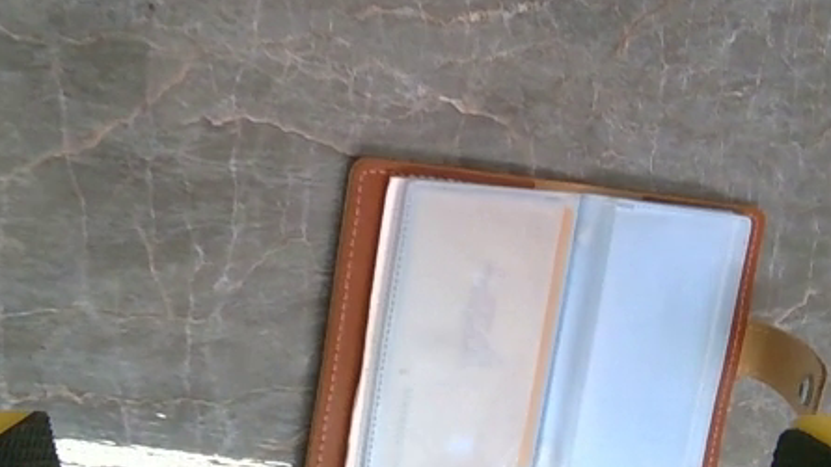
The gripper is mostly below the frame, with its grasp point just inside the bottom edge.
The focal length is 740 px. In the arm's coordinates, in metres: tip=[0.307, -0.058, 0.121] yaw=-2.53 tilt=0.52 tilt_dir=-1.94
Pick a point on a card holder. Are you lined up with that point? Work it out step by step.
Card holder: pixel (535, 345)
Where the gripper would land: (236, 247)
Offset right in the picture ≈ 0.087 m
Offset up in the picture ≈ -0.040 m
Picture right, in the arm's axes = (cos(yaw), sin(yaw)) = (cos(-2.53), sin(-2.53)) = (-0.819, -0.574)
Picture up, in the arm's axes = (-sin(yaw), cos(yaw)) = (0.574, -0.819)
Move = offset right × picture right + offset up × picture up = 0.087 × (-0.819, -0.574) + (-0.040) × (0.574, -0.819) = (-0.094, -0.017) m
Goal = tip + move = (0.307, -0.058) + (-0.094, -0.017) = (0.213, -0.075) m
Distance to move = √((-0.094)² + (-0.017)²) = 0.096 m
Lined up (within 0.02 m)? 0.096 ≥ 0.02, so no
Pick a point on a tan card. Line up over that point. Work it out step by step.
Tan card: pixel (461, 345)
Where the gripper would land: (236, 247)
Offset right in the picture ≈ 0.061 m
Offset up in the picture ≈ -0.035 m
Picture right, in the arm's axes = (cos(yaw), sin(yaw)) = (cos(-2.53), sin(-2.53)) = (-0.819, -0.574)
Picture up, in the arm's axes = (-sin(yaw), cos(yaw)) = (0.574, -0.819)
Move = offset right × picture right + offset up × picture up = 0.061 × (-0.819, -0.574) + (-0.035) × (0.574, -0.819) = (-0.070, -0.006) m
Goal = tip + move = (0.307, -0.058) + (-0.070, -0.006) = (0.237, -0.064) m
Distance to move = √((-0.070)² + (-0.006)²) = 0.070 m
Lined up to begin with (within 0.02 m)? 0.070 ≥ 0.02, so no
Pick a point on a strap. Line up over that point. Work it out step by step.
Strap: pixel (787, 363)
Where the gripper would land: (236, 247)
Offset right in the picture ≈ 0.186 m
Offset up in the picture ≈ -0.062 m
Picture right, in the arm's axes = (cos(yaw), sin(yaw)) = (cos(-2.53), sin(-2.53)) = (-0.819, -0.574)
Picture up, in the arm's axes = (-sin(yaw), cos(yaw)) = (0.574, -0.819)
Move = offset right × picture right + offset up × picture up = 0.186 × (-0.819, -0.574) + (-0.062) × (0.574, -0.819) = (-0.188, -0.056) m
Goal = tip + move = (0.307, -0.058) + (-0.188, -0.056) = (0.119, -0.114) m
Distance to move = √((-0.188)² + (-0.056)²) = 0.196 m
Lined up to begin with (within 0.02 m)? 0.196 ≥ 0.02, so no
